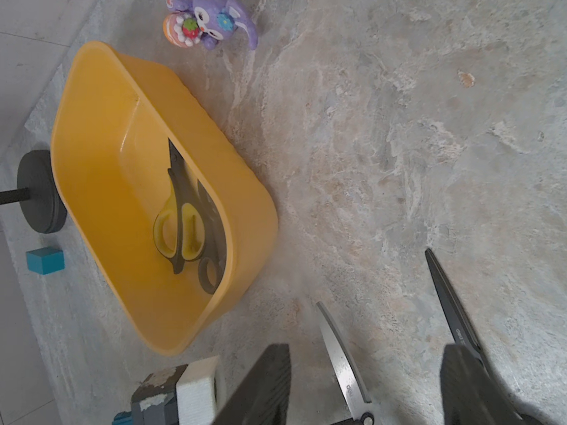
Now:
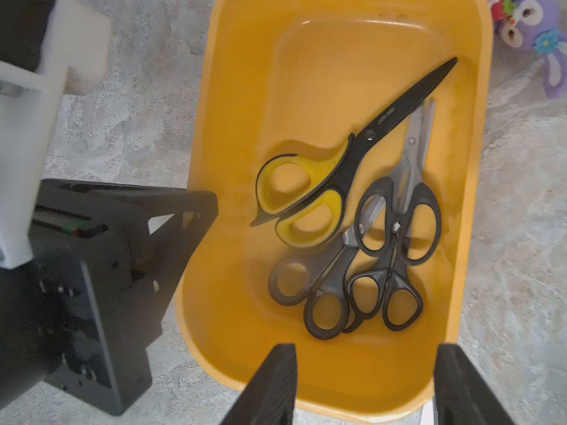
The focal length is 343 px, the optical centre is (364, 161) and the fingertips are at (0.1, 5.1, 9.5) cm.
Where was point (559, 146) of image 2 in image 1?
[293, 69]
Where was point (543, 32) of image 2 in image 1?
[217, 17]
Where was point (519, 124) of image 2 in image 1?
[266, 78]
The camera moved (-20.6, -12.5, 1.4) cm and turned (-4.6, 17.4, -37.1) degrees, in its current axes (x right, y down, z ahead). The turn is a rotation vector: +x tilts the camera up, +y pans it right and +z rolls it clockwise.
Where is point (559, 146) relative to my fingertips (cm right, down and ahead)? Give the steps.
In image 1: (293, 69)
Lens distortion: small
Corrected for the turn = (293, 69) rotated by (4.6, -17.4, 37.1) degrees = (269, -31)
Disparity in x = 269 - 559 = -290 px
Pixels from centre = 269 - 364 = -95 px
Depth = (focal length × move right - pixels from centre × move ahead) / disparity = (343 × (-20.6) - (-95) × 1.4) / (-290) = (-7065.8 - (-133)) / (-290) = -6932.8 / (-290) = 23.9 cm
Right of the camera = (x - centre x) × depth / focal length = (559 - 364) × 23.9 / 343 = 13.6 cm
Down from the camera = (y - centre y) × depth / focal length = (146 - 161) × 23.9 / 343 = -1.0 cm
Offset = (right, down, depth) - fingertips = (13.6, -1.0, 23.9) - (0.1, 5.1, 9.5) = (13.5, -6.1, 14.4) cm
If I closed now, would that point be between the fingertips? no
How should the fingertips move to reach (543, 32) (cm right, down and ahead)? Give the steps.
In image 1: (217, 17)
Lens distortion: small
Corrected for the turn = (217, 17) rotated by (4.6, -17.4, 37.1) degrees = (231, -149)
Disparity in x = 231 - 543 = -312 px
Pixels from centre = 231 - 364 = -133 px
Depth = (focal length × move right - pixels from centre × move ahead) / disparity = (343 × (-20.6) - (-133) × 1.4) / (-312) = (-7065.8 - (-186.2)) / (-312) = -6879.6 / (-312) = 22.1 cm
Right of the camera ≈ 11.6 cm
Down from the camera ≈ -7.7 cm
Offset = (right, down, depth) - fingertips = (11.6, -7.7, 22.1) - (0.1, 5.1, 9.5) = (11.5, -12.8, 12.6) cm
If I closed now, would that point be between the fingertips? no
